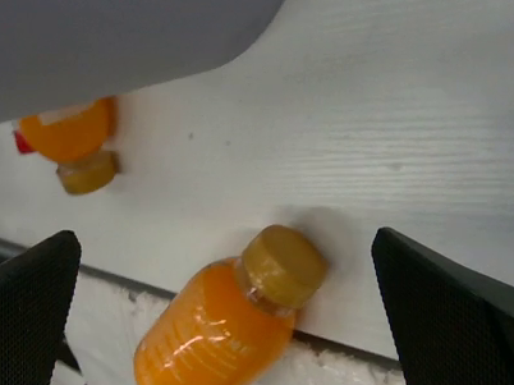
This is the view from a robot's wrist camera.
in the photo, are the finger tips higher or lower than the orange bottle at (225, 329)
The finger tips are higher in the photo.
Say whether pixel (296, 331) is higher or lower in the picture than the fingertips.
Pixel (296, 331) is lower in the picture.
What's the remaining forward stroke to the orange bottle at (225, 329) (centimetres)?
1.2cm.
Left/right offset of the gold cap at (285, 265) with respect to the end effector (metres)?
Best guess: 0.027m right.
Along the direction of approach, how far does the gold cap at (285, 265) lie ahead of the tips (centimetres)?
I'd say 3.2cm.
